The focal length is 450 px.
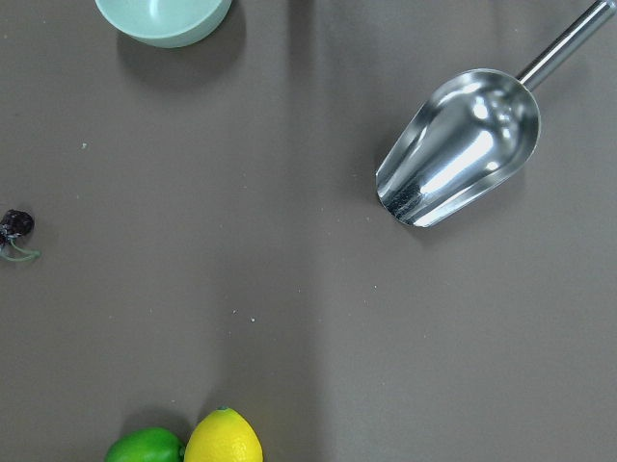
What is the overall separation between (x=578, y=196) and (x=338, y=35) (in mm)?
271

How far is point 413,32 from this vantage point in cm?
43.2

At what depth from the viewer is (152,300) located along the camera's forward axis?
432 mm

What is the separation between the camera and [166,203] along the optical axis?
17.34 inches

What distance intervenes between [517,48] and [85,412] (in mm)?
540

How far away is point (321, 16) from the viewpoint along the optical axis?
1.452ft

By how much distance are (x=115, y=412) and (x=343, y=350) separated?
8.94 inches

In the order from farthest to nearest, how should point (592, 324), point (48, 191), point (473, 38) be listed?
point (48, 191) > point (473, 38) > point (592, 324)

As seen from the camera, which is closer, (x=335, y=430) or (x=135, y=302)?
(x=335, y=430)

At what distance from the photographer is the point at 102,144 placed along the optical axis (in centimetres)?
45.3

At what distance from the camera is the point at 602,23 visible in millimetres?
367

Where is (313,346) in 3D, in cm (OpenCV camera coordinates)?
(0.4, 10.8, 41.3)

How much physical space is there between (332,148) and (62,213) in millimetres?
279

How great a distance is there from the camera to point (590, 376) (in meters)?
0.387

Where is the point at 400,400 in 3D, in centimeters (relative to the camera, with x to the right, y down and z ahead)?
(8.2, 15.4, 40.1)

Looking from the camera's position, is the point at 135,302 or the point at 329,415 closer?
the point at 329,415

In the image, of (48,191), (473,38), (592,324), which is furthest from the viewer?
(48,191)

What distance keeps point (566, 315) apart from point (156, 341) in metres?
0.377

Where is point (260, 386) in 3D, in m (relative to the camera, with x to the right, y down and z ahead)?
(-0.046, 0.146, 0.415)

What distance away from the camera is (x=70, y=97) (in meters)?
0.461

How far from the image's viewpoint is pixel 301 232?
424 millimetres

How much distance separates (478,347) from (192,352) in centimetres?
26.4

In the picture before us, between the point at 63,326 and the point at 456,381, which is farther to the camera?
the point at 63,326
